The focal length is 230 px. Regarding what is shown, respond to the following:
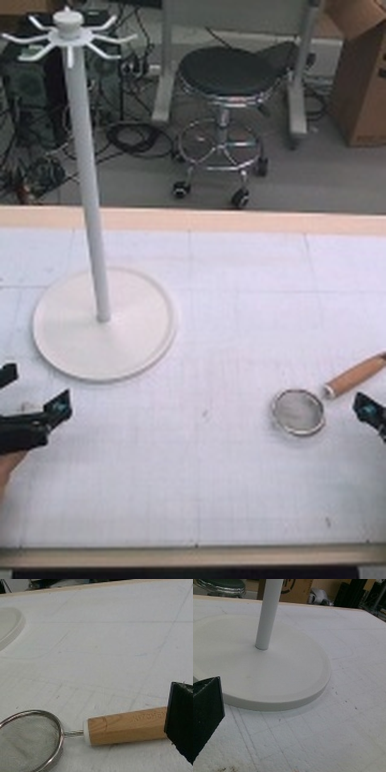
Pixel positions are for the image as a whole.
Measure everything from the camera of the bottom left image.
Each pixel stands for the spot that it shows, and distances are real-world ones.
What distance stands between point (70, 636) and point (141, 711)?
0.608ft

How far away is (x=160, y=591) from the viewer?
14.61 inches

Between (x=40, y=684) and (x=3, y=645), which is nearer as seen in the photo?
(x=40, y=684)

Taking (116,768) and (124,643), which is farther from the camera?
(124,643)

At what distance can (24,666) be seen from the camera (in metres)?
0.289

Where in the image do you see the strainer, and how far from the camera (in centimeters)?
(24, 747), 18.7 centimeters

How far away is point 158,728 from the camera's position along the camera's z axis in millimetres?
164

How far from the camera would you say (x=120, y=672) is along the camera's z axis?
241mm

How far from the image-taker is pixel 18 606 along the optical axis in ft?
1.595

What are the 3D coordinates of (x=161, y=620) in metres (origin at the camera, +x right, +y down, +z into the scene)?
(0.076, -0.066, 0.304)

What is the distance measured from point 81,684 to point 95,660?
42mm

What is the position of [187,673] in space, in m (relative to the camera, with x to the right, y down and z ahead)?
(0.077, -0.001, 0.222)

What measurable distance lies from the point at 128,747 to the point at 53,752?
5.4 cm

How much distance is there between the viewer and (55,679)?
0.833 ft

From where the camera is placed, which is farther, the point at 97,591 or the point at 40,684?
the point at 97,591

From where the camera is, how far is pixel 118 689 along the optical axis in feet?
0.728

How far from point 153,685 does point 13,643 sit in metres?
0.228

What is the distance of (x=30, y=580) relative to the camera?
264.3 centimetres
